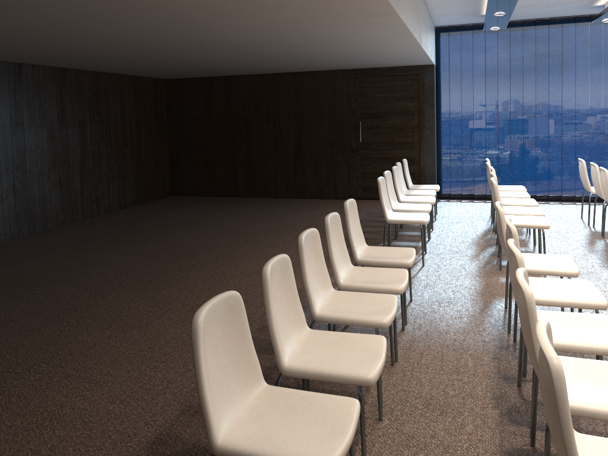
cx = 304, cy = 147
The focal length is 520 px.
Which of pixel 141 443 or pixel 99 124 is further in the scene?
pixel 99 124

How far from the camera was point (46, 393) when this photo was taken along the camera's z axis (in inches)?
121

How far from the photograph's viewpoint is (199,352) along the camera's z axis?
1811 mm

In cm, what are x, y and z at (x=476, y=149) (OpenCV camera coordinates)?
(309, 3, 931)

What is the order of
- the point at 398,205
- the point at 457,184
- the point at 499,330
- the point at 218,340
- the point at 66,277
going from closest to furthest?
the point at 218,340
the point at 499,330
the point at 66,277
the point at 398,205
the point at 457,184

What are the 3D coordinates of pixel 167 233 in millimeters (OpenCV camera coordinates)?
(-1932, 1211, 7379)

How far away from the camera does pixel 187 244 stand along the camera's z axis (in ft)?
21.8

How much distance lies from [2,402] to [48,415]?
0.36m

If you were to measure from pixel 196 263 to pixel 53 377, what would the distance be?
2.55m

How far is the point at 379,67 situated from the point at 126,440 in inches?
310

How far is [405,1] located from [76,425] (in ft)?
14.0

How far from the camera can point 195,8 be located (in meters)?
4.09

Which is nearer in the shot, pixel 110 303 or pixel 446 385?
pixel 446 385

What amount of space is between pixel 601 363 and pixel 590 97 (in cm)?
753

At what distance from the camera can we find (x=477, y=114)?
928cm

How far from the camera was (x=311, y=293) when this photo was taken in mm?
2957

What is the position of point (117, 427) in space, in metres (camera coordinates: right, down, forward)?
(-0.97, 1.46, 2.71)

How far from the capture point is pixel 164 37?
544cm

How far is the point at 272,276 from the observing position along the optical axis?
8.22ft

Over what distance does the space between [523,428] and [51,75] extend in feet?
25.1

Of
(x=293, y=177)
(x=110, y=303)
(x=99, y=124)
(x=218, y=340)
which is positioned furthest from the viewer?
(x=293, y=177)

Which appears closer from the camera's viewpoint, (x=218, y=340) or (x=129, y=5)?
(x=218, y=340)

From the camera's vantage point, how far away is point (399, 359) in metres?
3.37
